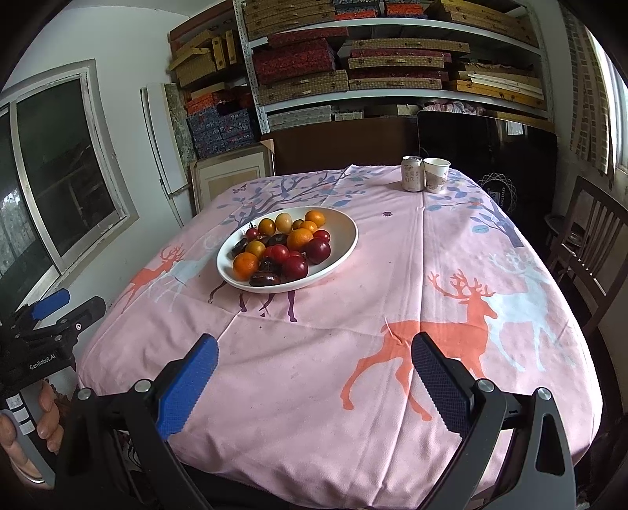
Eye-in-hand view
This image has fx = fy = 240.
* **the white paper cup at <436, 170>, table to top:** 81 mm.
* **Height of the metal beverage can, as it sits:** 83 mm.
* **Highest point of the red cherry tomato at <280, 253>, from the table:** 42 mm.
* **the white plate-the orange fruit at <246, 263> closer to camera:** The orange fruit.
